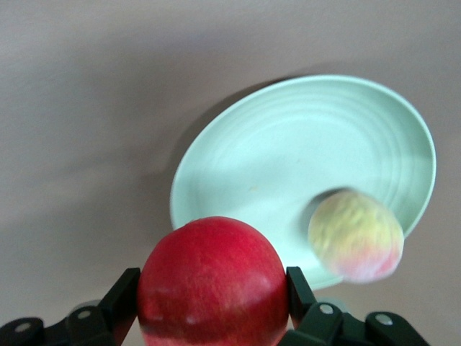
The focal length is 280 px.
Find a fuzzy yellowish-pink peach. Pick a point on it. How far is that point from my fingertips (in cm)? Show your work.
Where the fingertips would meet: pixel (213, 275), depth ≈ 16.4 cm
Fuzzy yellowish-pink peach: pixel (355, 235), depth ≈ 22.7 cm
Forward = object depth − fingertip depth = 22.7 − 16.4 = 6.3 cm
Right of the fingertips ≈ 11.1 cm
Down from the fingertips ≈ -1.0 cm
Distance = √(forward² + right² + down²) = √(6.3² + 11.1² + (-1.0)²) = 12.8 cm
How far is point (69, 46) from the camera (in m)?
0.19
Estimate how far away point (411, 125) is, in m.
0.22
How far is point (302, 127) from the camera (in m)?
0.23
